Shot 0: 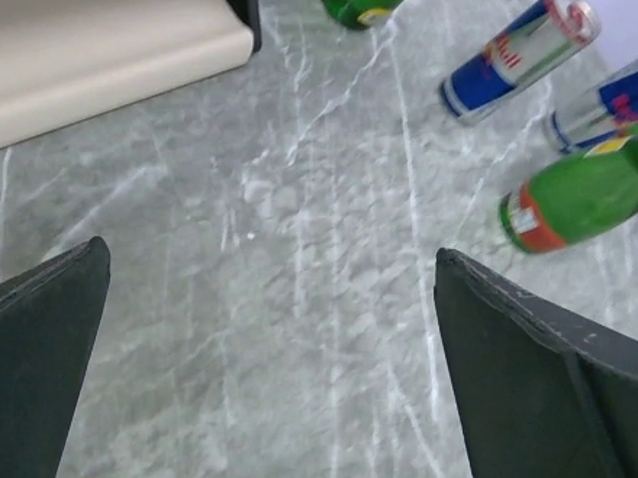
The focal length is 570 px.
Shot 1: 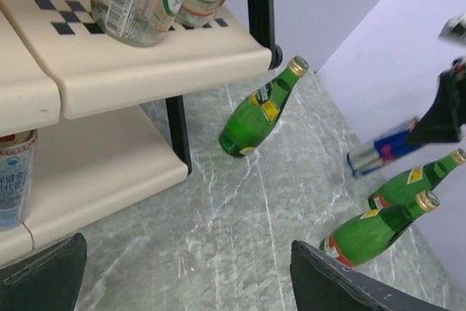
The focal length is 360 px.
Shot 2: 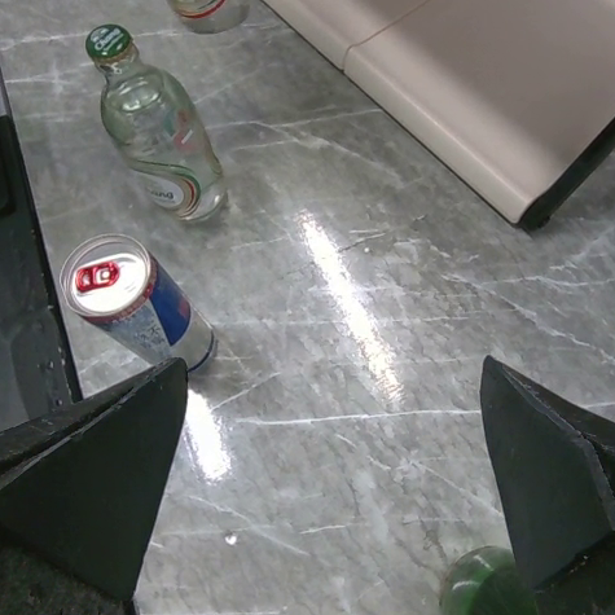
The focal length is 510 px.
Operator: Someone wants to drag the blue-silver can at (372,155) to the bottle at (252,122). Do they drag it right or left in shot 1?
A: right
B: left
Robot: B
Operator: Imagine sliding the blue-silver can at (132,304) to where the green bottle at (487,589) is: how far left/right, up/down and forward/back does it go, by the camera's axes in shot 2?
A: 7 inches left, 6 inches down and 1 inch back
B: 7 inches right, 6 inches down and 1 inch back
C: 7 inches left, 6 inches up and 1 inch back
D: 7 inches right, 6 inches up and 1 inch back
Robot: B
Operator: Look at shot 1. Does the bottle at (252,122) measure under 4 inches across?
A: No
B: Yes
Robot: B
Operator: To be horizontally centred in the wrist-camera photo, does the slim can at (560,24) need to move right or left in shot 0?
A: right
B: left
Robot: B
